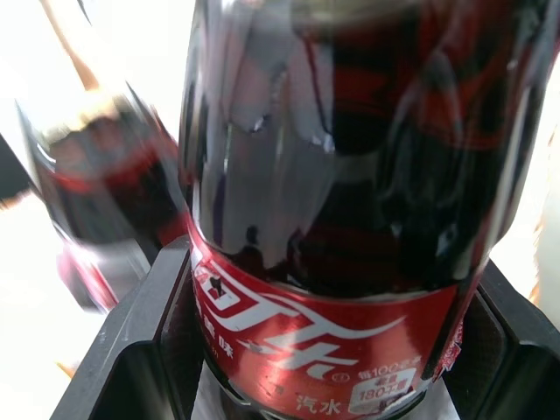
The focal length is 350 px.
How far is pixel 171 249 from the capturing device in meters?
0.079

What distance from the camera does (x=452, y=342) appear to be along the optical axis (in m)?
0.065

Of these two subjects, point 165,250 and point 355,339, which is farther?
point 165,250

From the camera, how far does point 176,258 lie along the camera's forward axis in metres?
0.075

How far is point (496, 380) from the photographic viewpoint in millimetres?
62

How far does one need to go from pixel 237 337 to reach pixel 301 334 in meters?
0.012

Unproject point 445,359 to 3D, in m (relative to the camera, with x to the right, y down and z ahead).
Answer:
(0.032, 0.029, 0.066)

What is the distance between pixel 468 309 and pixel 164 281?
0.061 m

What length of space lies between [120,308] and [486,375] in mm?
70

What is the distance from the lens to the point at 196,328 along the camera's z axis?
0.072 meters

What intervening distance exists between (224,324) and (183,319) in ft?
0.039

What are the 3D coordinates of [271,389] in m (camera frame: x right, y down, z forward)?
(-0.001, 0.031, 0.059)

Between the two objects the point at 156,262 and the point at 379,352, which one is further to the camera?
the point at 156,262

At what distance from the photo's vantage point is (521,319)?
0.203ft

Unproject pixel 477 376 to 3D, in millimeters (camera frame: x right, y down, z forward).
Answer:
(38, 32, 65)

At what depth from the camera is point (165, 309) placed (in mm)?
64

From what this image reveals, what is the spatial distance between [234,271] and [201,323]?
0.059 ft

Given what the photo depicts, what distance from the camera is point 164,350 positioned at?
6.1cm

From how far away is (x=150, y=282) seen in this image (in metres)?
0.071

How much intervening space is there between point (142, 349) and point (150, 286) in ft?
0.046
